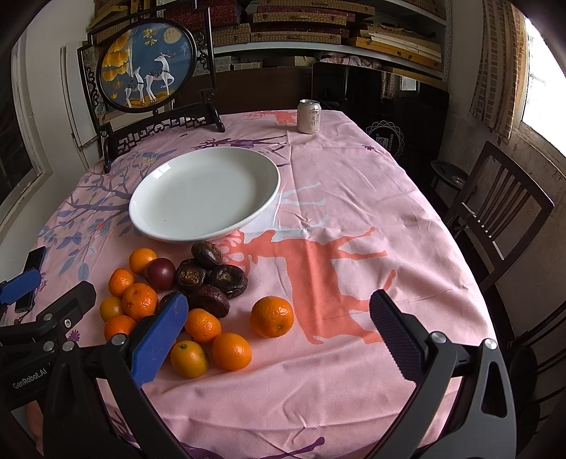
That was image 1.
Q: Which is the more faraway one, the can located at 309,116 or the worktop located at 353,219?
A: can
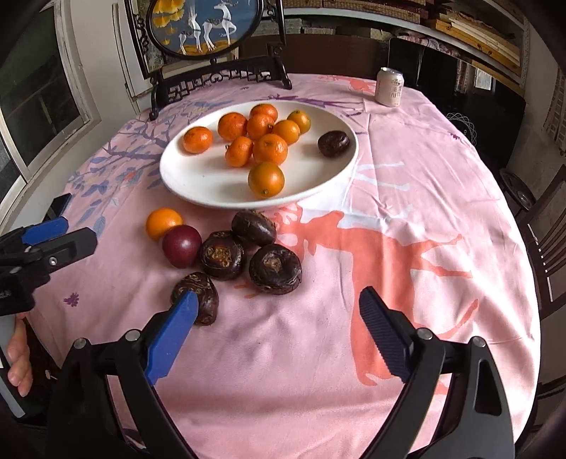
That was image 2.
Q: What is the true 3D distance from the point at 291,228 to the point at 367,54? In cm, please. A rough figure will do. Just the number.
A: 117
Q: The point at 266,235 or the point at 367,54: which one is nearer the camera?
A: point at 266,235
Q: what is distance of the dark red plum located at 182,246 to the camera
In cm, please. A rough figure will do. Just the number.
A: 17
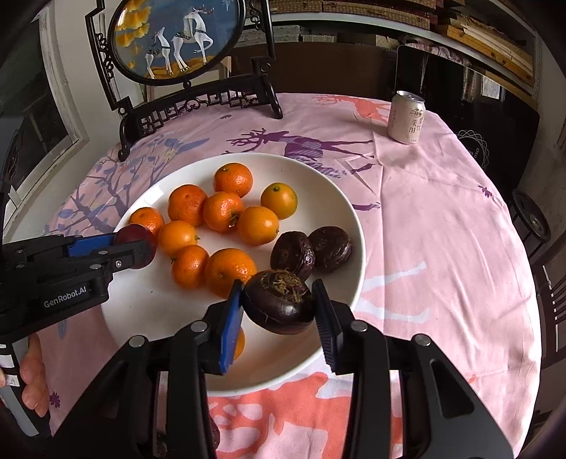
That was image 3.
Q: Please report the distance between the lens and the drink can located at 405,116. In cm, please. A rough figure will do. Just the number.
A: 29
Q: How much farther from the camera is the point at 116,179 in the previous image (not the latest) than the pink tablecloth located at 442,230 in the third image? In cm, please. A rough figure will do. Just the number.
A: 10
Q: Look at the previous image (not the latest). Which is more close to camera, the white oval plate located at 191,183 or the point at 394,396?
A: point at 394,396
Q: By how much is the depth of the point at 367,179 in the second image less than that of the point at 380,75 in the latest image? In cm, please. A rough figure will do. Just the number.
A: 51
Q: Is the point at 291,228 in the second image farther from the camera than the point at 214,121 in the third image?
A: nope
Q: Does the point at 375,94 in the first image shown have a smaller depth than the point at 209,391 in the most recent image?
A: nope
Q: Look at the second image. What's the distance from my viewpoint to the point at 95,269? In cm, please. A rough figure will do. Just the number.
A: 19
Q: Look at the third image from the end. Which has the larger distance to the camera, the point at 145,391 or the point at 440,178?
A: point at 440,178
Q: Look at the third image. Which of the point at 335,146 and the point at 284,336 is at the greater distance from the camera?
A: point at 335,146
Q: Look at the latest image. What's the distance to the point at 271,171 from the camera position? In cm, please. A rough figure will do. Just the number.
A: 25
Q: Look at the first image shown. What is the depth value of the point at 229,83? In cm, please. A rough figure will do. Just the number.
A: 105
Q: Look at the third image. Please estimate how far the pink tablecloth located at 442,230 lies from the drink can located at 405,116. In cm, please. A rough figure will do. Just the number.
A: 21
